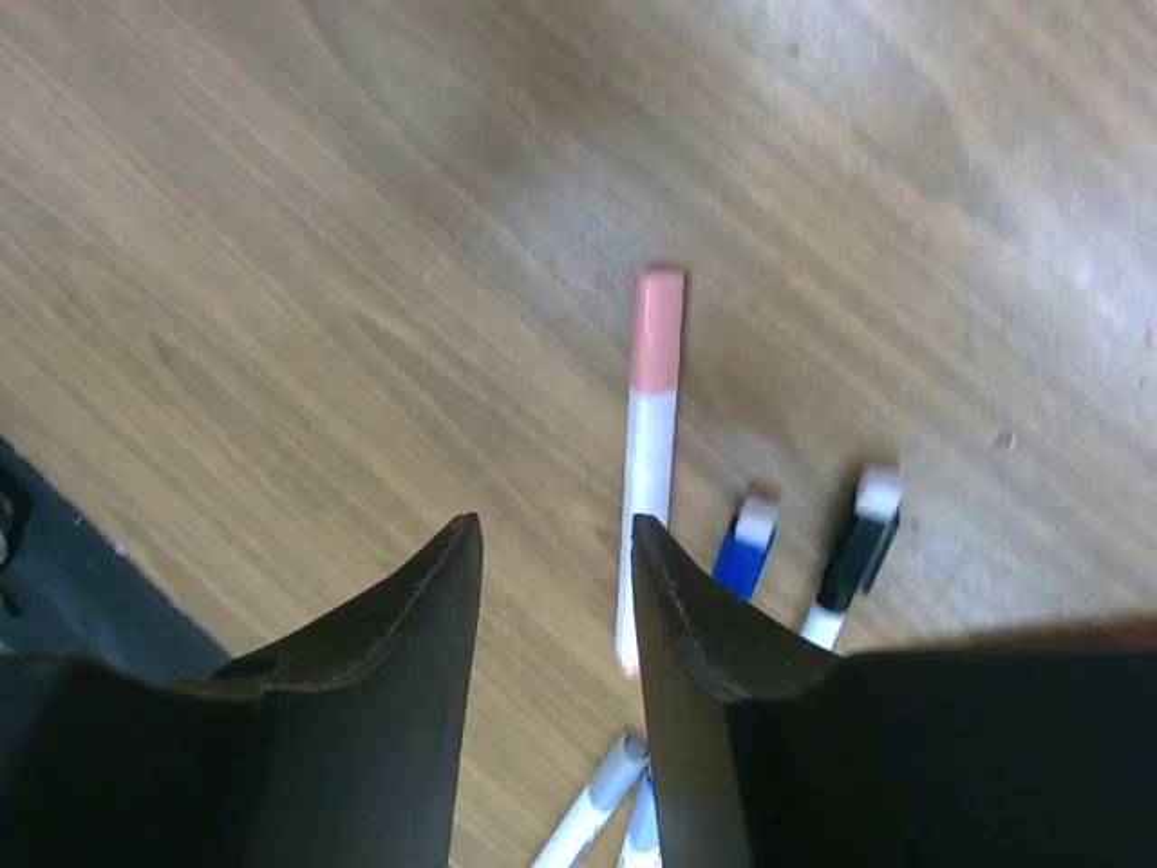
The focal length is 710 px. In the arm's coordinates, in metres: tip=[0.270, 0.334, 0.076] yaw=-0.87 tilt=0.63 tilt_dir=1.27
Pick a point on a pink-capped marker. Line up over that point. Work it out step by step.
Pink-capped marker: at (653, 405)
Spot straight below the gripper: (627, 449)
Error right in the picture: about 0.007 m
Error up in the picture: about 0.013 m
Picture right, in the arm's axes = (cos(yaw), sin(yaw)) = (cos(-0.87), sin(-0.87)) = (0.645, -0.764)
Picture up, in the arm's axes = (-sin(yaw), cos(yaw)) = (0.764, 0.645)
Move = error right * picture right + error up * picture up = 0.007 * (0.645, -0.764) + 0.013 * (0.764, 0.645) = (0.014, 0.003) m
Goal = tip + move = (0.270, 0.334) + (0.014, 0.003) = (0.284, 0.337) m
Length of the move = sqrt(0.014^2 + 0.003^2) = 0.014 m
Lined up before the move (within 0.02 m)? 0.014 < 0.02, so yes
